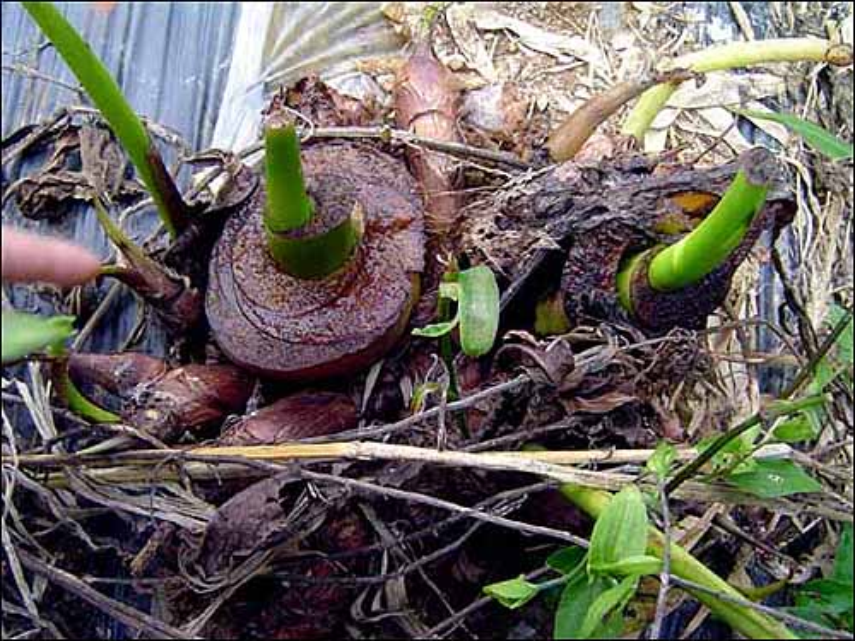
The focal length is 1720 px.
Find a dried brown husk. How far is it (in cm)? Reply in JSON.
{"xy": [294, 419], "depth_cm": 68.2}
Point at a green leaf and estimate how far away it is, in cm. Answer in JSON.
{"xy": [775, 479], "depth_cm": 62.6}
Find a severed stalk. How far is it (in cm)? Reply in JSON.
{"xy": [300, 216], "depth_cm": 63.7}
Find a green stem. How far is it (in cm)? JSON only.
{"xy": [450, 354], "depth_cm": 65.2}
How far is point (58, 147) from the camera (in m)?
0.78
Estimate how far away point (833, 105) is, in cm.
83.9
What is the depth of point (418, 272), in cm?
68.7
